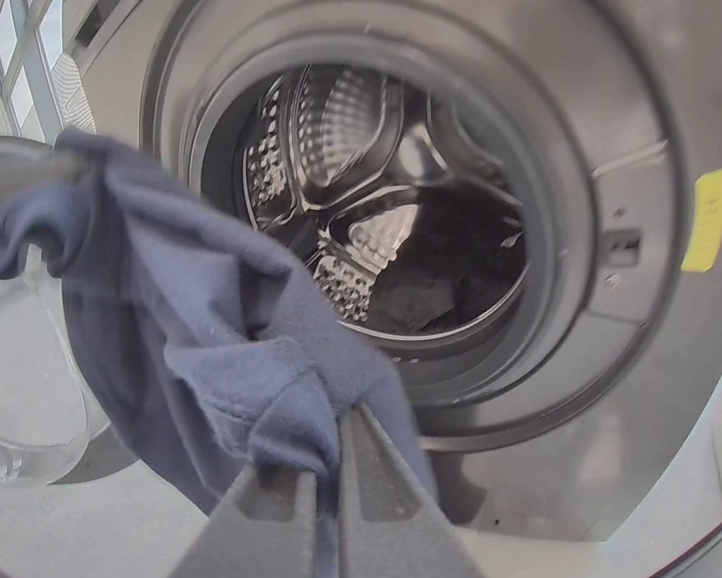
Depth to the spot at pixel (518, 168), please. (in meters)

0.155

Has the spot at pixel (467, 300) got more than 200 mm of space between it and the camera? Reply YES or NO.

YES.

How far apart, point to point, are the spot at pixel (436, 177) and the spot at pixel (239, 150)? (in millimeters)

290

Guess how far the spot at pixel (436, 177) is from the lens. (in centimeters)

45.7

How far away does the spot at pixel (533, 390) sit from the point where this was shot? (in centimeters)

24.2

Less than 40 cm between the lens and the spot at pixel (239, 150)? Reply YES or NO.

YES.

